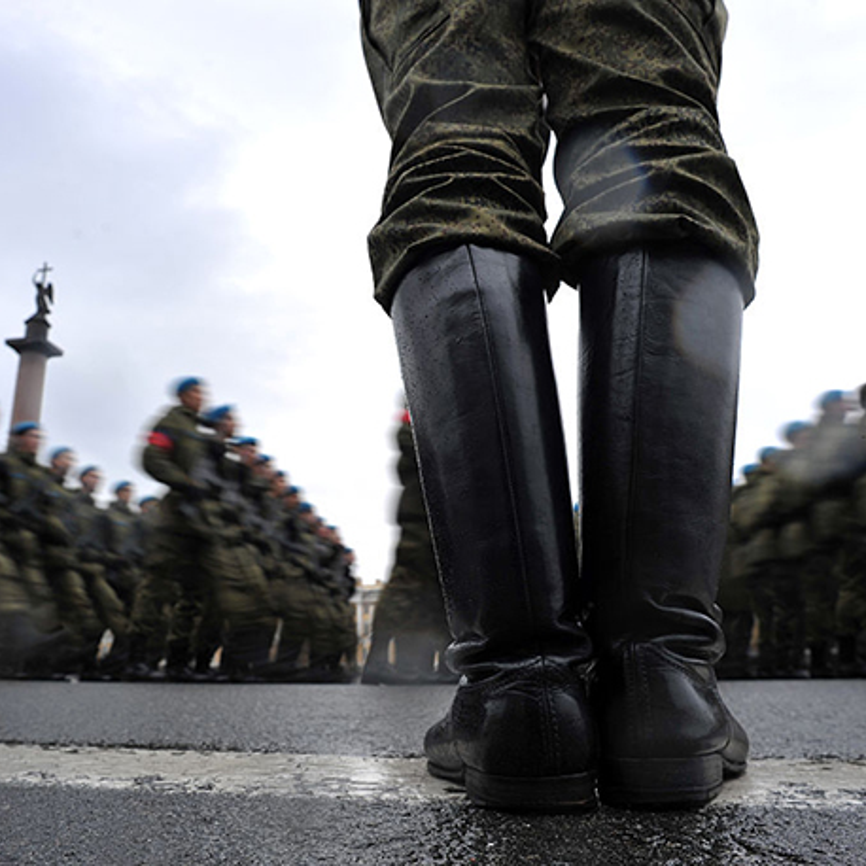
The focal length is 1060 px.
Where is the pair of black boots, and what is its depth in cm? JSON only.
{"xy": [641, 526], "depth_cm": 76.5}
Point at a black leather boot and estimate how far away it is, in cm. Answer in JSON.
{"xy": [498, 530], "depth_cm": 76.1}
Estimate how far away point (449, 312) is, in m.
0.779
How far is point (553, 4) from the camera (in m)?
0.812
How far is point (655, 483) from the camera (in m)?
0.766
